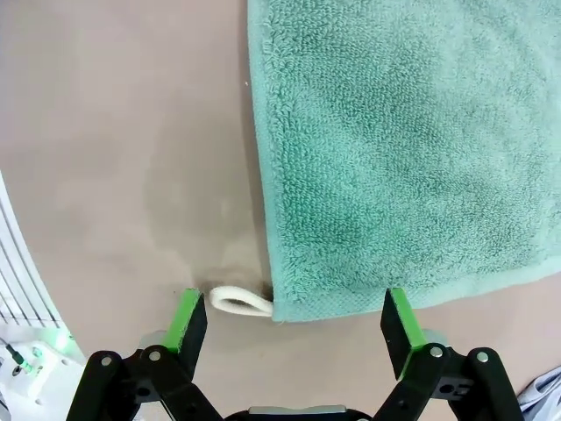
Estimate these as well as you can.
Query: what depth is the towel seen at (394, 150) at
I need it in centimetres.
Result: The depth is 12.6 centimetres.
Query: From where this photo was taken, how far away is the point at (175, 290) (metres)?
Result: The depth is 0.148 metres.
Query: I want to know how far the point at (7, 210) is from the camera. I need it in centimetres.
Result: Close to 26.1 centimetres.
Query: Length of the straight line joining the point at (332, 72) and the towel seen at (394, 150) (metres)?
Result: About 0.042 metres.
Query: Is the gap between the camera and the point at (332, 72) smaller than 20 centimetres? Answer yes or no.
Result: Yes
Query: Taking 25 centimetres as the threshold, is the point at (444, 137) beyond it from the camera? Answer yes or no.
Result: No
